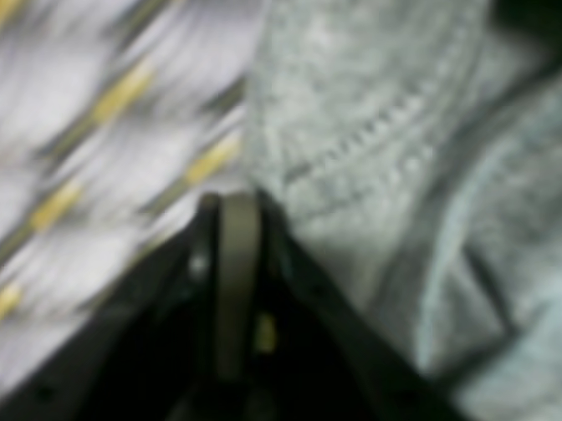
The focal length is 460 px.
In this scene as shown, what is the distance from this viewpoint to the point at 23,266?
0.106 m

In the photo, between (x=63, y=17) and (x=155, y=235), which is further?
(x=155, y=235)

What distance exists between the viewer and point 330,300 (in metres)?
0.083

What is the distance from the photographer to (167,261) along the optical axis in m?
0.092

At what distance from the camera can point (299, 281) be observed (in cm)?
8.8

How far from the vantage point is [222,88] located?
113 mm

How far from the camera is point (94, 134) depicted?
0.342 ft

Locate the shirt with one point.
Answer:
(353, 129)

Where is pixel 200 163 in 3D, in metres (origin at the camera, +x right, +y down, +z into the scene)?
(-0.021, -0.012, 0.115)

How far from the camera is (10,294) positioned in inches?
4.19

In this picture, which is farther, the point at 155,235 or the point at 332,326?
the point at 155,235

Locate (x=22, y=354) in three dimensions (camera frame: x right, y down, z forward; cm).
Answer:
(-7.0, 3.9, 11.2)

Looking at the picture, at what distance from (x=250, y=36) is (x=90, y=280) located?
7.3 centimetres

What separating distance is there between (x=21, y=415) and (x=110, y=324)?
0.069 feet

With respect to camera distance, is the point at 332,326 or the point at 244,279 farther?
the point at 244,279

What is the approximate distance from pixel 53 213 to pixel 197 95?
0.045 meters

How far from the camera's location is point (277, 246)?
9.7 centimetres
